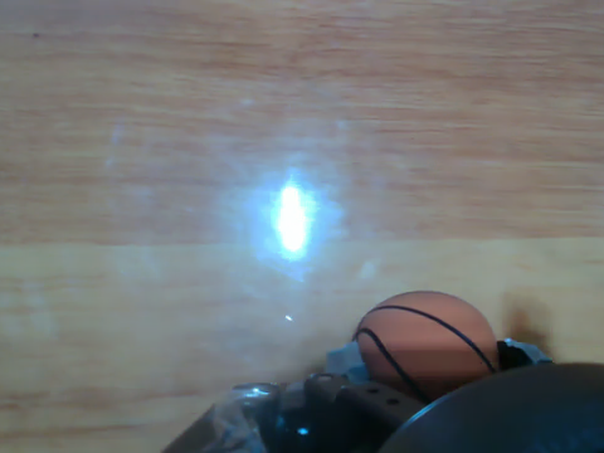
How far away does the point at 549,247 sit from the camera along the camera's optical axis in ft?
1.071

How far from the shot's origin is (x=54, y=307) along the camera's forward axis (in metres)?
0.323

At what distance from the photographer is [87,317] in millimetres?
322

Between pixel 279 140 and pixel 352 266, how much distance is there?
84 mm

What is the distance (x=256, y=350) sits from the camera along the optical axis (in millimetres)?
321

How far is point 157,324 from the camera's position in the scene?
322mm

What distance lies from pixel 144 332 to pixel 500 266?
20.6 centimetres

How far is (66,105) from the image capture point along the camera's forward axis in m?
0.332

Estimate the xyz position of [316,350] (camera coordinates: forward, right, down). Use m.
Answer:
(0.321, 0.008, 0.070)

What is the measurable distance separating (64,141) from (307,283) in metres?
0.159

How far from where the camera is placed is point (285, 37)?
33.7 cm

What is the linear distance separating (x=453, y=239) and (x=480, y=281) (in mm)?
28

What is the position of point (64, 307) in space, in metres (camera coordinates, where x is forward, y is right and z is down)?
(0.323, -0.131, 0.045)

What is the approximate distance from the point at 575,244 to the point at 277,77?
20.0cm

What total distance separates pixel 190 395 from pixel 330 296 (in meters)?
0.095

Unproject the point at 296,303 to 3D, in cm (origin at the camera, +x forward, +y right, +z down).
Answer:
(32.3, -0.3, 4.4)

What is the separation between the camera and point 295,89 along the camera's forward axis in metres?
0.334

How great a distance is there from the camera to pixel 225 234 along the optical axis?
32.6cm
